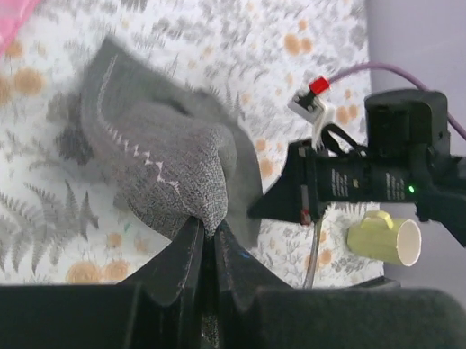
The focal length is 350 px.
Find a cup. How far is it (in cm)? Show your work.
Pixel: (382, 237)
Edges: (379, 260), (390, 216)
Apparent size = √((390 − 379)² + (260 − 216)²) = 45 px
True size ≈ 8.5 cm
Distance from the camera = focal length × true size ÷ apparent size = 350 × 8.5 ÷ 45 = 66.1 cm
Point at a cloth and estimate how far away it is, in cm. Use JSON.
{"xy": [180, 158], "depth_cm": 15.2}
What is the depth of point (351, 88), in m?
0.74
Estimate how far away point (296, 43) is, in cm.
65.4
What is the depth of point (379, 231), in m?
0.64
